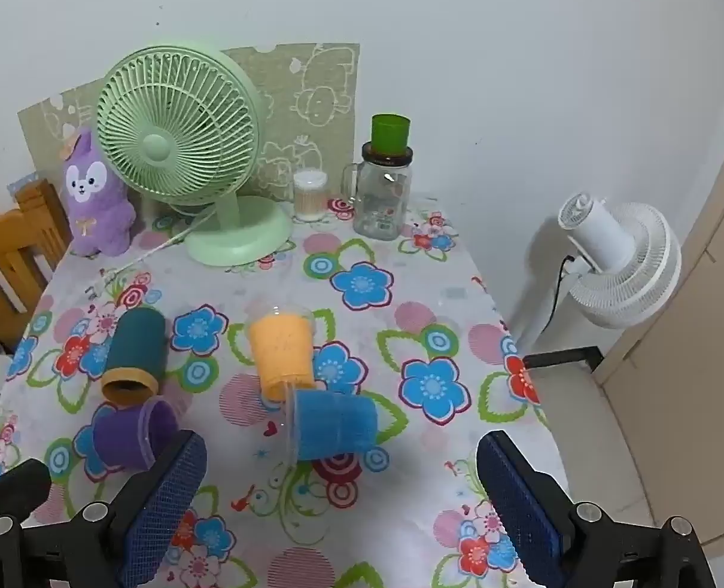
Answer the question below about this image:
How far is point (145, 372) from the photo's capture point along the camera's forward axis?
0.325 m

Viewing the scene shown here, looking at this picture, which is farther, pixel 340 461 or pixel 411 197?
pixel 411 197

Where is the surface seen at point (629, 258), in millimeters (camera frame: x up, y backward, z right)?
(88, -594, 535)

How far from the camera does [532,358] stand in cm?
127.2

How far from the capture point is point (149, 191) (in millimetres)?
395

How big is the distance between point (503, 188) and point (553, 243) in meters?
0.242

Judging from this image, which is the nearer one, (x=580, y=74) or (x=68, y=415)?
(x=68, y=415)

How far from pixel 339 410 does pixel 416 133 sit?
1.646ft

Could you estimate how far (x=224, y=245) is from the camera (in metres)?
0.519

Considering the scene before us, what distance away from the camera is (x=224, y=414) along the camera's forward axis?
1.147 feet

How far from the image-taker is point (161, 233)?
570 millimetres

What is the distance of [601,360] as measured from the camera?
1.264 metres

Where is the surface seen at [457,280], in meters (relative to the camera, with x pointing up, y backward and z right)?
(0.021, -0.523, 0.138)

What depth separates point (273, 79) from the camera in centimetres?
49.6

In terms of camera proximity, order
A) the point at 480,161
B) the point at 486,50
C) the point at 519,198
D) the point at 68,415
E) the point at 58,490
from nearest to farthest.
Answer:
the point at 58,490, the point at 68,415, the point at 486,50, the point at 480,161, the point at 519,198

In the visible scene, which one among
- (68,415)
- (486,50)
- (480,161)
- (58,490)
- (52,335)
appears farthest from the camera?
(480,161)

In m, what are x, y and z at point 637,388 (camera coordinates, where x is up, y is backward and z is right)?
(-0.309, -1.043, 1.020)

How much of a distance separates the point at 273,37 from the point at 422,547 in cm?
66.6

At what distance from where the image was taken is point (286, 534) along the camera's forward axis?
0.883ft

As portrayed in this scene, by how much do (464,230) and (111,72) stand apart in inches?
27.55

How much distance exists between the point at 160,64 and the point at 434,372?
449 millimetres

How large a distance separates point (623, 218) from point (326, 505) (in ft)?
2.480

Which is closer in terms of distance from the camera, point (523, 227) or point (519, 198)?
point (519, 198)
